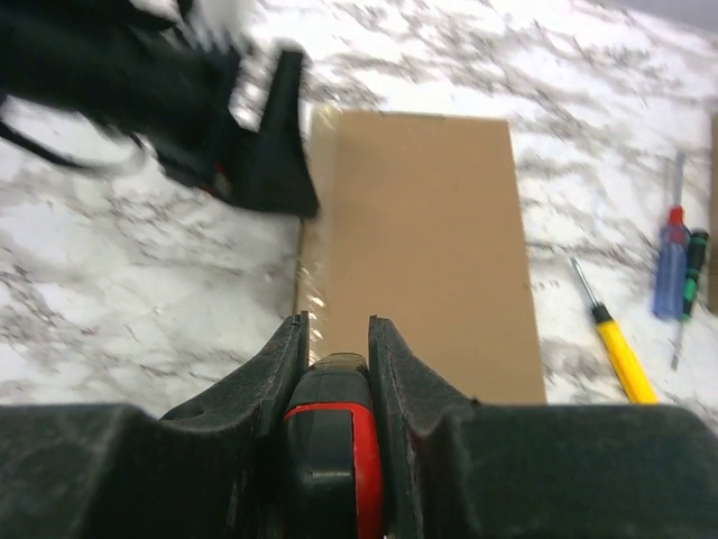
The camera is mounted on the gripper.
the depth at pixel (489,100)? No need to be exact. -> 50 cm
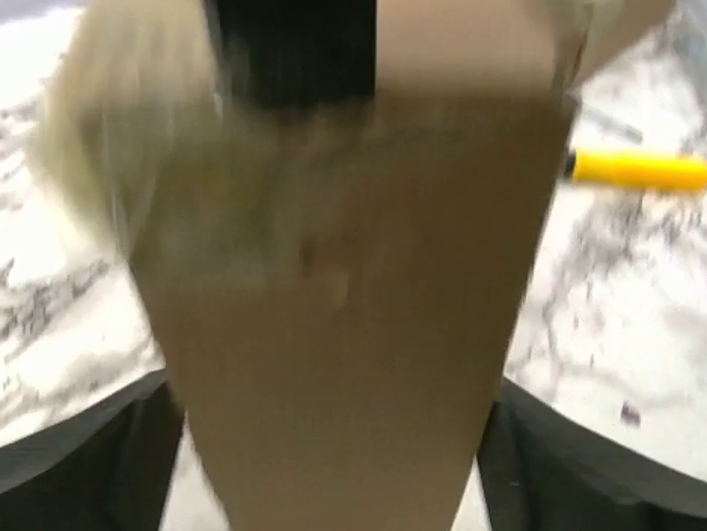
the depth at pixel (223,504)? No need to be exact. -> 14 cm
